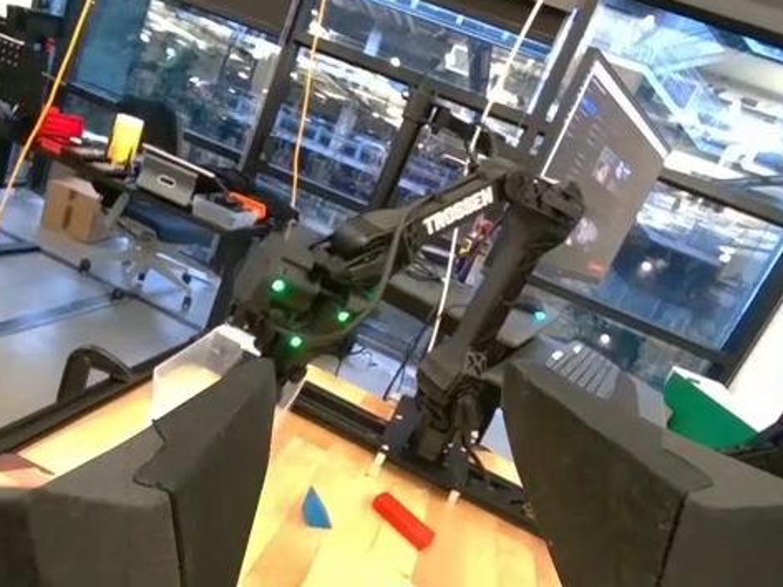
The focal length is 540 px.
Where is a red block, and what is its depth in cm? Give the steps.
Position in the image: (417, 531)
Edges: (375, 496), (429, 543)
Size in pixels = sqrt((429 - 375)^2 + (543 - 496)^2) = 72 px
Actual size ≈ 7.9 cm
Depth = focal length * actual size / size in pixels = 540 * 7.9 / 72 = 59.2 cm
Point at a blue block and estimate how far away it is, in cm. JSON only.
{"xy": [317, 518], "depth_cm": 57.7}
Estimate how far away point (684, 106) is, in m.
3.146
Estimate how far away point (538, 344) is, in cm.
129.3
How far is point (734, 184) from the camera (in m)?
3.147
